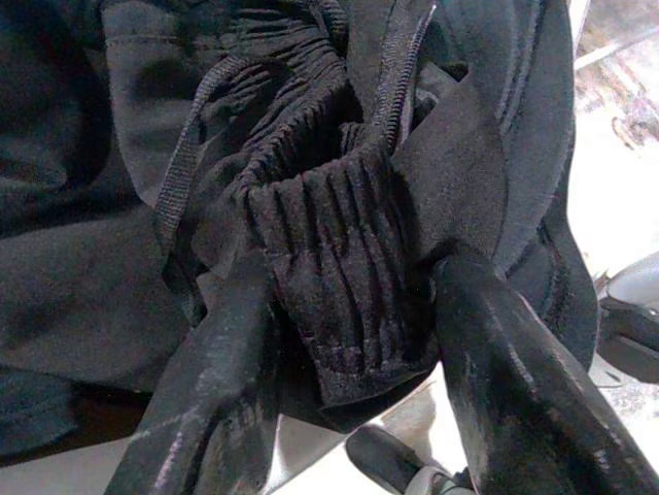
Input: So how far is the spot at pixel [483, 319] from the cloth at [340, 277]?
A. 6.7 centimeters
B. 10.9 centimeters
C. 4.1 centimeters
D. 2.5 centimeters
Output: D
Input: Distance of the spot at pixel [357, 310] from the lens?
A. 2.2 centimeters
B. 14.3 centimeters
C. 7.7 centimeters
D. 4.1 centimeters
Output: C
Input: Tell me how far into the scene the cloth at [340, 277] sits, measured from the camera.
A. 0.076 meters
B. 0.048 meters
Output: A
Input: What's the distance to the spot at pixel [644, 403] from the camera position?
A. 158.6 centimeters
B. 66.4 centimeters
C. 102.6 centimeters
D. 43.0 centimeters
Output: B
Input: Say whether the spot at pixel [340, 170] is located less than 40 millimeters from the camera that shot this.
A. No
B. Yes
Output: A
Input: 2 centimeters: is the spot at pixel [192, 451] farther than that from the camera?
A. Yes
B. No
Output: A
